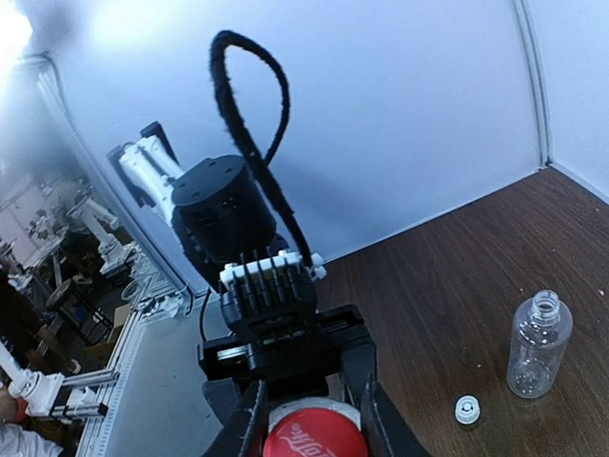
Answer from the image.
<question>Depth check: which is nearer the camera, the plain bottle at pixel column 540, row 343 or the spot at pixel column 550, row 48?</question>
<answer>plain bottle at pixel column 540, row 343</answer>
